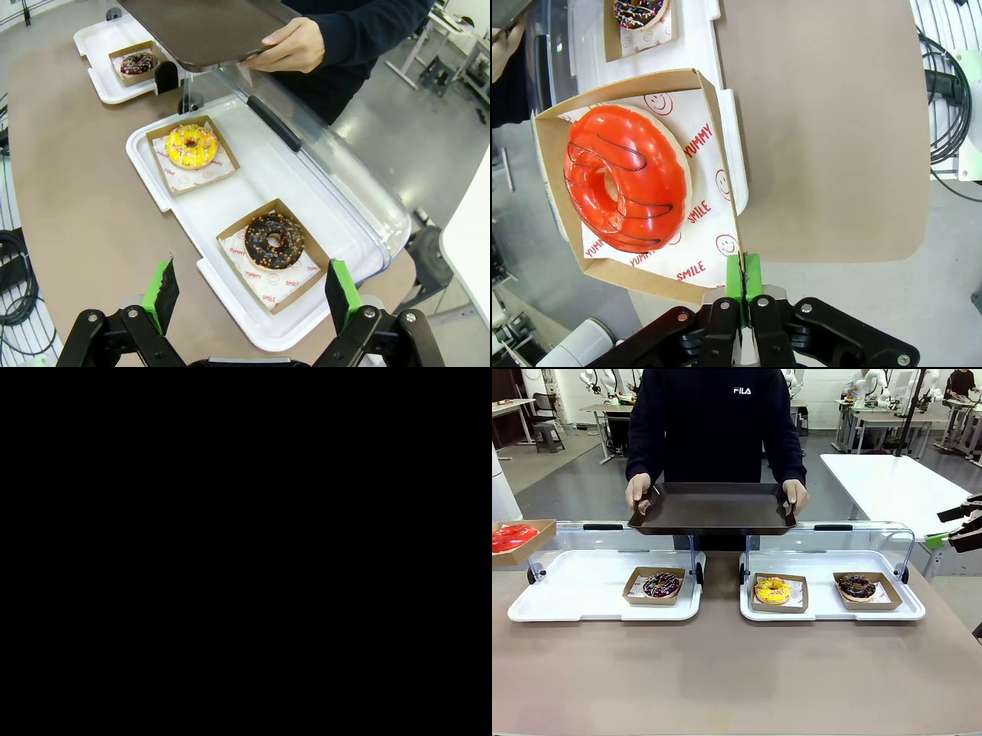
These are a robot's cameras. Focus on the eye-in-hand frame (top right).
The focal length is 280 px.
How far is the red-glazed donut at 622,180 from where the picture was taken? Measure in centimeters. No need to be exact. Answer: 13 cm
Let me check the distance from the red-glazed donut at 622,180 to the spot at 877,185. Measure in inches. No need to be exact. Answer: 12 in
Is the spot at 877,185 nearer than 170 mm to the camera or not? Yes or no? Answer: no
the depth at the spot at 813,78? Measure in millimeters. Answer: 322 mm
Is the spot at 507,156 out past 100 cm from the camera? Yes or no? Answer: yes
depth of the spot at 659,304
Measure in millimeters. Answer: 1942 mm
